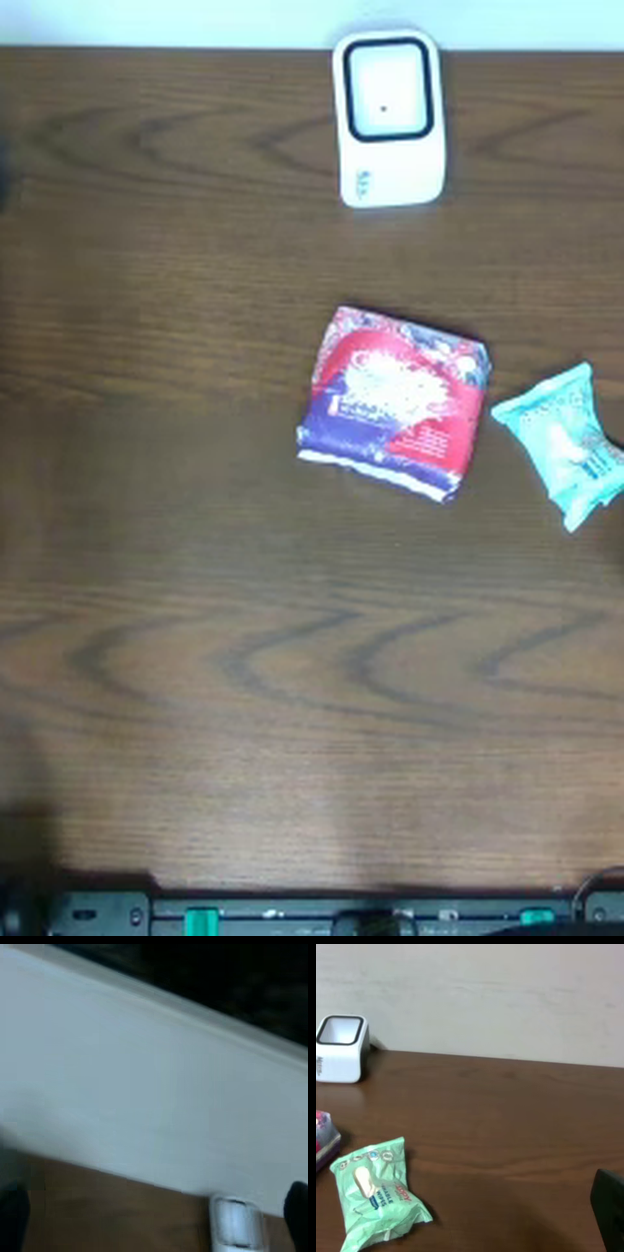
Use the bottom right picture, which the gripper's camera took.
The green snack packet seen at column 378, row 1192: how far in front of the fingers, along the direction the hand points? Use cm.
Approx. 11.5 cm.
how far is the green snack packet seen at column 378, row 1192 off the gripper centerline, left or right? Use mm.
Left: 61 mm.
